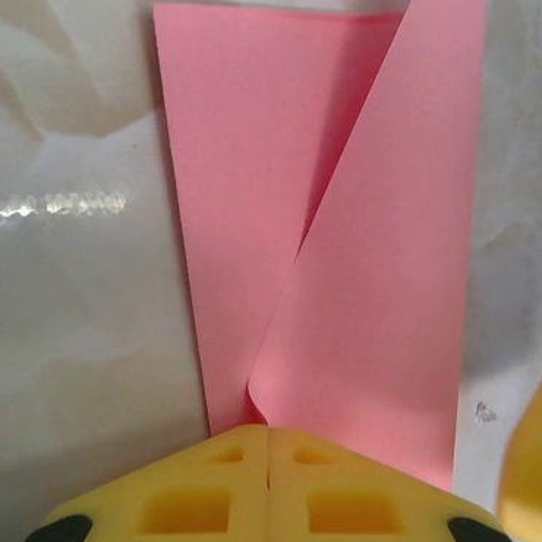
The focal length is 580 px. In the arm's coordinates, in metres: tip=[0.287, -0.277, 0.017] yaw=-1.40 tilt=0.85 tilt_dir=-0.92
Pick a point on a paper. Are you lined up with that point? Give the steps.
Paper: at (337, 317)
Where the gripper would land if it went straight down: (252, 447)
Offset right in the image ≈ 0.017 m
Offset up in the image ≈ 0.020 m
Image right, in the arm's axes = (cos(yaw), sin(yaw)) = (cos(-1.40), sin(-1.40)) = (0.170, -0.985)
Image up, in the arm's axes = (-sin(yaw), cos(yaw)) = (0.985, 0.170)
Move = offset right × image right + offset up × image up = 0.017 × (0.170, -0.985) + 0.020 × (0.985, 0.170) = (0.023, -0.013) m
Goal = tip + move = (0.287, -0.277) + (0.023, -0.013) = (0.310, -0.290) m
Distance to move = √(0.023² + (-0.013)²) = 0.026 m
Lined up (within 0.02 m)? 0.026 ≥ 0.02, so no
